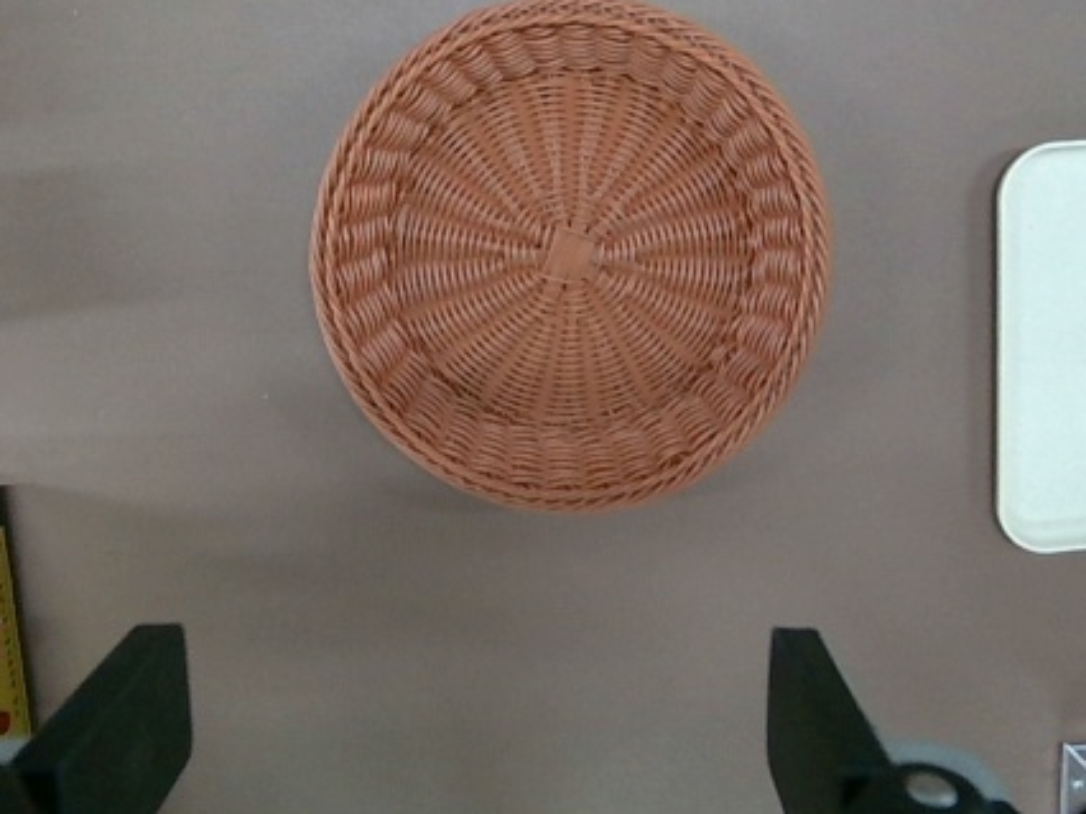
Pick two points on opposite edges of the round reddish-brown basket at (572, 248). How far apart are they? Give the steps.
True size ≈ 29.1 cm
Edge pixels: (312, 252), (829, 252)
Apparent size = 829 - 312 = 517 px
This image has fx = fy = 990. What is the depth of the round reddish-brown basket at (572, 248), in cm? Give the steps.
Depth = focal length * true size / apparent size = 990 * 29.1 / 517 = 55.7 cm
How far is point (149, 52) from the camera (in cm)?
58.7
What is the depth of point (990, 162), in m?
0.613
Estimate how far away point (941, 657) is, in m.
0.667
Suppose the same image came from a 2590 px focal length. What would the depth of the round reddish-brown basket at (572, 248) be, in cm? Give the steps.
Depth = focal length * true size / apparent size = 2590 * 29.1 / 517 = 145.8 cm
